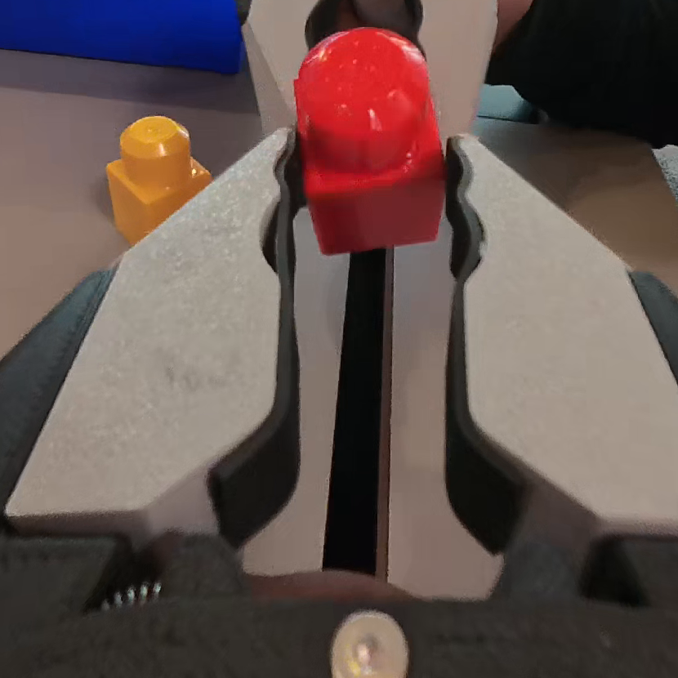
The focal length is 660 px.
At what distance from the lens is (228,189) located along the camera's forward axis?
109mm

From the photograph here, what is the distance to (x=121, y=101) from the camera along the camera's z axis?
36.3 centimetres

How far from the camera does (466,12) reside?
0.564 ft

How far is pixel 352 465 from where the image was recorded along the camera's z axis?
0.247 meters

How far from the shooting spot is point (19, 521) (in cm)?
7.0

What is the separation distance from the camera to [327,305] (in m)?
0.287

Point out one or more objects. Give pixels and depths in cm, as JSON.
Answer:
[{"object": "orange block", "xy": [154, 176], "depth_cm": 26.1}, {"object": "red block", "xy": [369, 144], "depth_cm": 12.2}]
